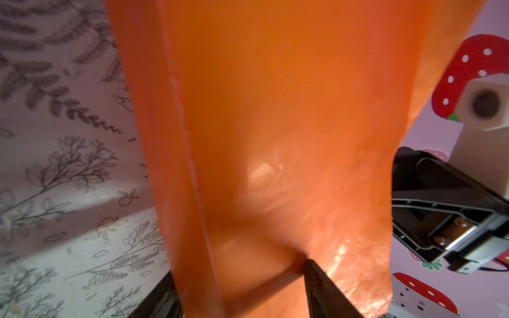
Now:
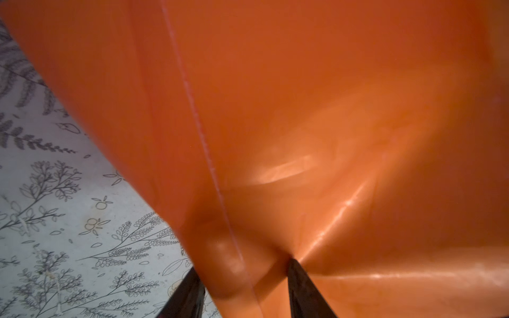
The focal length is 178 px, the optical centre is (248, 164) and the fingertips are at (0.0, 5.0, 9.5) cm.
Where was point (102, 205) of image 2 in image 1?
[126, 201]
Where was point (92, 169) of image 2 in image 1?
[132, 156]
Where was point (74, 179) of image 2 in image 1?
[107, 165]
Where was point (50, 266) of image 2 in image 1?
[21, 293]
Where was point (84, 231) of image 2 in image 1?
[92, 234]
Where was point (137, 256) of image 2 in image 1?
[142, 266]
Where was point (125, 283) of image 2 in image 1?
[115, 304]
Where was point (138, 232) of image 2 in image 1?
[152, 234]
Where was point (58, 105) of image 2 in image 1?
[122, 75]
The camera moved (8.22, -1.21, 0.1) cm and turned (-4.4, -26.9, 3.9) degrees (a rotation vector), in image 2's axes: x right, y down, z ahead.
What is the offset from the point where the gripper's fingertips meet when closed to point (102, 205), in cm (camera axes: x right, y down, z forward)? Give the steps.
Same point in image 1: (126, 201)
Lens distortion: small
With the camera's turn undone = (126, 201) rotated by (4.4, 26.9, -3.9) degrees = (227, 186)
Shift in x = 227 - 102 = 125 px
Pixels from centre = 227 - 248 = -21 px
Depth = (focal length × move right - pixels from centre × move ahead) / shift = (178 × 8.22 - (-21) × 0.1) / 125 = (1463.16 - (-2.1)) / 125 = 1465.26 / 125 = 11.7 cm
Right of the camera ≈ -9.6 cm
Down from the camera ≈ 2.5 cm
From the fingertips = (right, down, depth) - fingertips = (-9.6, 2.5, 11.7) - (0.0, 5.0, 9.5) = (-9.6, -2.5, 2.2) cm
If I closed now, would that point be between the fingertips? no
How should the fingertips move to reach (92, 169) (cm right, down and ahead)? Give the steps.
Same point in image 1: (132, 156)
Lens distortion: small
With the camera's turn undone = (132, 156) rotated by (4.4, 26.9, -3.9) degrees = (228, 148)
Shift in x = 228 - 92 = 136 px
Pixels from centre = 228 - 248 = -20 px
Depth = (focal length × move right - pixels from centre × move ahead) / shift = (178 × 8.22 - (-20) × 0.1) / 136 = (1463.16 - (-2)) / 136 = 1465.16 / 136 = 10.8 cm
Right of the camera = (x - centre x) × depth / focal length = (92 - 248) × 10.8 / 178 = -9.5 cm
Down from the camera = (y - centre y) × depth / focal length = (169 - 164) × 10.8 / 178 = 0.3 cm
From the fingertips = (right, down, depth) - fingertips = (-9.5, 0.3, 10.8) - (0.0, 5.0, 9.5) = (-9.5, -4.7, 1.3) cm
If I closed now, would that point be between the fingertips? no
